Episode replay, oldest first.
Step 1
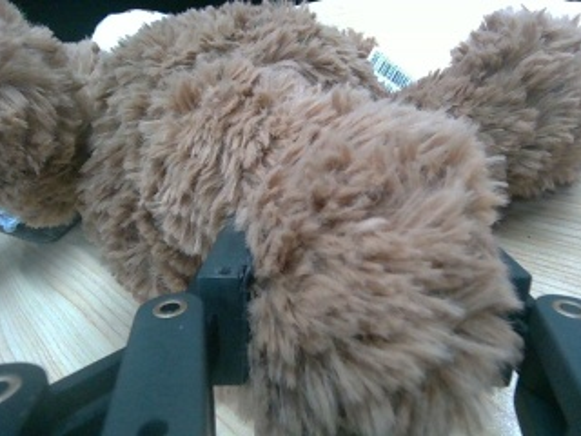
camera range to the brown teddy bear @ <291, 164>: 82 millimetres.
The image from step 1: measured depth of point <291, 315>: 68 millimetres.
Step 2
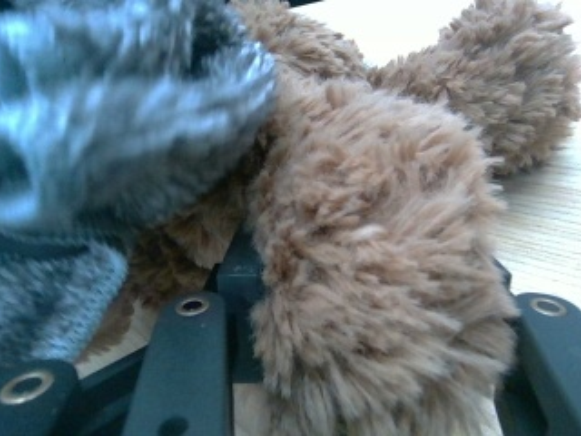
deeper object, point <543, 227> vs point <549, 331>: Point <543, 227>.
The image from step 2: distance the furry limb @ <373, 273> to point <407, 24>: 344 millimetres.
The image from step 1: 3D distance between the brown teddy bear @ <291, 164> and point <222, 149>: 21 millimetres.
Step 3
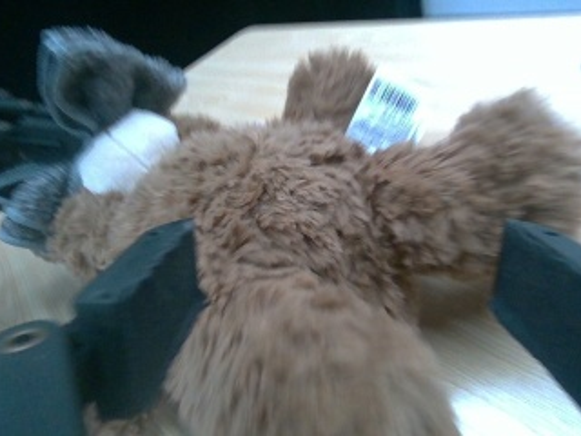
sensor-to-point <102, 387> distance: 63 millimetres.
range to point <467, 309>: 195 millimetres.
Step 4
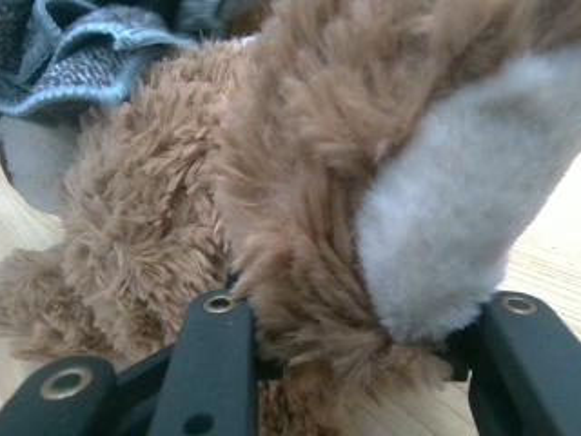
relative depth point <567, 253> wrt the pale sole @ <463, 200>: 103 millimetres.
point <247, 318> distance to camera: 72 millimetres.
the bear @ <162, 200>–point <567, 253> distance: 163 millimetres.
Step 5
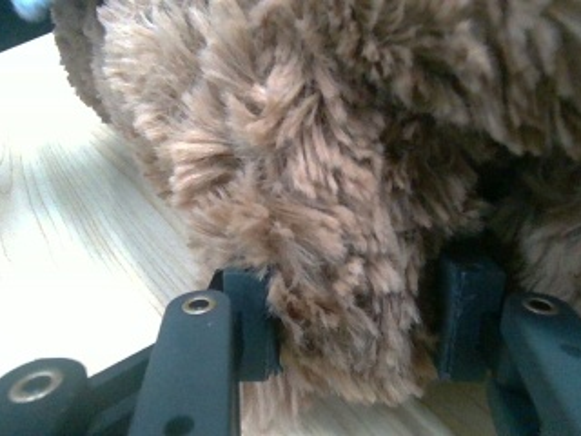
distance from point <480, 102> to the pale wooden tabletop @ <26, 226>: 226 millimetres.
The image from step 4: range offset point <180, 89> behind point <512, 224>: 61 millimetres.
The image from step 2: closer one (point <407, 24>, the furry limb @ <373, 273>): The furry limb @ <373, 273>.
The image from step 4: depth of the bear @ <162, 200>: 99 millimetres.
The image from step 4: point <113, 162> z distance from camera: 112 millimetres.
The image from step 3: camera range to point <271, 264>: 147 millimetres.
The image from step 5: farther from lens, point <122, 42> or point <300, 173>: Point <122, 42>.
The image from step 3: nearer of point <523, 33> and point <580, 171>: Point <580, 171>.
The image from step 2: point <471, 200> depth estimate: 67 millimetres.
